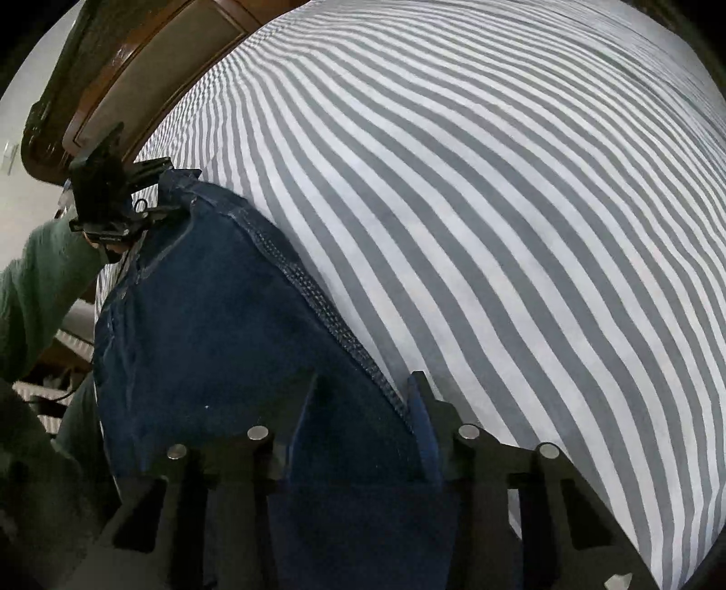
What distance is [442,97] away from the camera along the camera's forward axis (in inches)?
6.42

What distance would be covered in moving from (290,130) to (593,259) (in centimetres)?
27.1

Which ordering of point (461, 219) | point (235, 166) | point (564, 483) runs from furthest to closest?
point (235, 166) → point (461, 219) → point (564, 483)

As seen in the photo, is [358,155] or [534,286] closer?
[534,286]

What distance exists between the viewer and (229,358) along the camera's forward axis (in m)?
0.146

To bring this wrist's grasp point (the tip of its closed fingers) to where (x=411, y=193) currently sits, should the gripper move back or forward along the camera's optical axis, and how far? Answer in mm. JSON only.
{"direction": "forward", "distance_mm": 25}

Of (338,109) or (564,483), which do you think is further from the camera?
(338,109)

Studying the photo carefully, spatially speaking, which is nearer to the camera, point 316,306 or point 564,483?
point 564,483

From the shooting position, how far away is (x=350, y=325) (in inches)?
5.96

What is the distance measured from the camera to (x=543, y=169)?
12.2 centimetres

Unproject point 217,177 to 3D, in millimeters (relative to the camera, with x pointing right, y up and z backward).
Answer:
(-163, 149, -262)

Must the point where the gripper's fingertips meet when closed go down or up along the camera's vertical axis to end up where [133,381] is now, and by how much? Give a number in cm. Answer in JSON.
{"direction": "down", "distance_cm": 3.8}

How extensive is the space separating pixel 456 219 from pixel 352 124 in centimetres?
12.9

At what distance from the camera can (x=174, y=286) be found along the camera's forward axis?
19.4 cm

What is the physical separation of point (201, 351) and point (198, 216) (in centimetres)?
11.9

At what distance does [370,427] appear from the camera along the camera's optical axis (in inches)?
4.43

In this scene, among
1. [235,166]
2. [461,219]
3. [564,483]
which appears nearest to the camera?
[564,483]

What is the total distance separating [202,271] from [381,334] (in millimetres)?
135

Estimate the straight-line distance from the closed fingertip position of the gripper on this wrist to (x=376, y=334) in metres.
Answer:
0.028

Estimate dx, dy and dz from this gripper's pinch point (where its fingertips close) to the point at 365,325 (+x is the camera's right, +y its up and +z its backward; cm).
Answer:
(0.2, 2.7, -1.9)

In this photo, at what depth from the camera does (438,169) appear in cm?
15.1

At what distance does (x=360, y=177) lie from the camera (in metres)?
0.174

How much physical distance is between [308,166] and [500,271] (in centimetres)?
16.3

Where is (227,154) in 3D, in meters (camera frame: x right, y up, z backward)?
(-0.159, 0.184, -0.269)

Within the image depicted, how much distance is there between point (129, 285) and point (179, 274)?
143 mm

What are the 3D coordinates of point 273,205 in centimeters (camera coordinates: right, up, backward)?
(-6.9, 8.2, -20.4)

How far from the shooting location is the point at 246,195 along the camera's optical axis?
224 millimetres
